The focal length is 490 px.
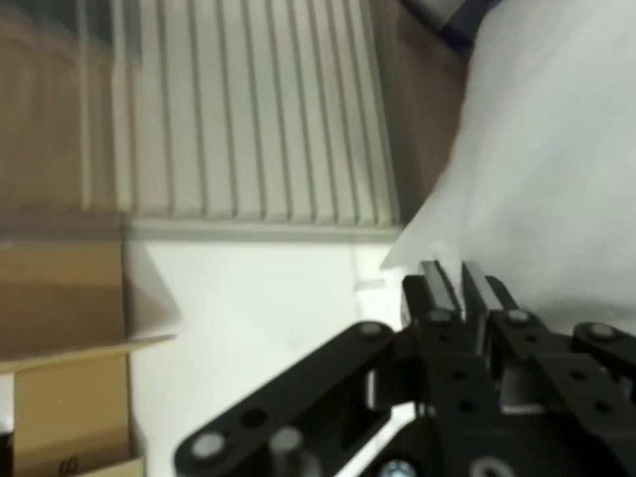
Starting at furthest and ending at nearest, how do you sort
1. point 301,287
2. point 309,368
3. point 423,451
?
point 301,287
point 309,368
point 423,451

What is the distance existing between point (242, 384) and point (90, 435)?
24.7 centimetres

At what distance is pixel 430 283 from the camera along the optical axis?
15.1 cm

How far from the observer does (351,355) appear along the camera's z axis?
0.359 ft

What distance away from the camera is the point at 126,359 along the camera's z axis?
2.543ft

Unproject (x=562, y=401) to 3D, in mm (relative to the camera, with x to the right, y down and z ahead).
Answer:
(46, 31, 88)

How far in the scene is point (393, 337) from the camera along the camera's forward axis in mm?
117

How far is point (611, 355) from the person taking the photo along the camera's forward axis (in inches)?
4.23

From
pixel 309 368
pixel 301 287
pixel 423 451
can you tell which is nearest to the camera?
pixel 423 451

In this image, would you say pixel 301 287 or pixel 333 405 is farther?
pixel 301 287

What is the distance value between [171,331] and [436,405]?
71.2 cm

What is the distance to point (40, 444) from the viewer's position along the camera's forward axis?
2.406 ft

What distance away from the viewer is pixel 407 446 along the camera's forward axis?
87mm

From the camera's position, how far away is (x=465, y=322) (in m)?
0.133

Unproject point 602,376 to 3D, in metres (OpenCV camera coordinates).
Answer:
(0.057, 0.028, 0.093)

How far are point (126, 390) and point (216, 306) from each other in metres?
0.204

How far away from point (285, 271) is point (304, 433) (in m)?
0.606

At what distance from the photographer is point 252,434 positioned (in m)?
0.087

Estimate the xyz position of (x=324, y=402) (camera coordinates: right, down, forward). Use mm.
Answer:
(1, 33, 96)

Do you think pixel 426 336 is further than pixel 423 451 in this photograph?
Yes

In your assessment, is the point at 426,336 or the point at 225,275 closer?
the point at 426,336

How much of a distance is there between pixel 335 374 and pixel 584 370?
5.1 cm

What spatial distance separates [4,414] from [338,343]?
82.6cm
